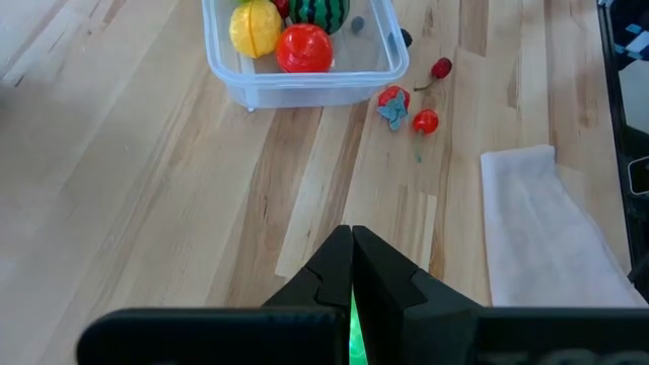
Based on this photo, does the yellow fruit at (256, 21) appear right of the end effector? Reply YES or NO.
NO
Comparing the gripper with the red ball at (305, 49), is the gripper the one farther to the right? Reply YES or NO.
YES
